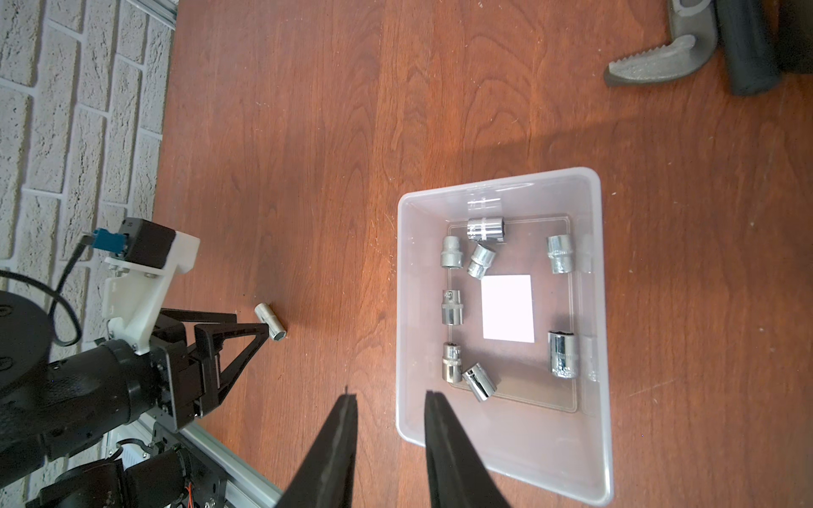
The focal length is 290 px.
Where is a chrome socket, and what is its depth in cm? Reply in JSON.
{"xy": [484, 256], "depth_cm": 21.5}
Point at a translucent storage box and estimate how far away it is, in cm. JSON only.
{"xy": [537, 431], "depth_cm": 19.6}
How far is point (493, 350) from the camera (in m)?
0.218
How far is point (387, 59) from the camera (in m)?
0.289
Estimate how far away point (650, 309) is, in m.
0.176
